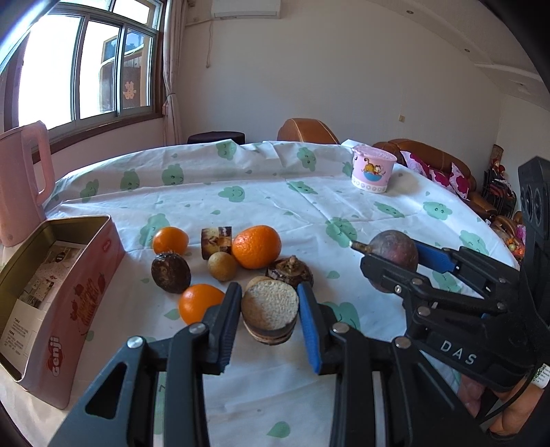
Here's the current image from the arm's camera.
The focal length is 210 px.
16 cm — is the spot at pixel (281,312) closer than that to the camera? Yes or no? Yes.
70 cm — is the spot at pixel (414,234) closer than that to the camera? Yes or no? Yes.
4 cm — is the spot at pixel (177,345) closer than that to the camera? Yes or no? No.
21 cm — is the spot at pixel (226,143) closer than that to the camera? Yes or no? No.
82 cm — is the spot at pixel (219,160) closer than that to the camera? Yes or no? Yes.
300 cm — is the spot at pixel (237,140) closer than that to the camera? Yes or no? Yes.
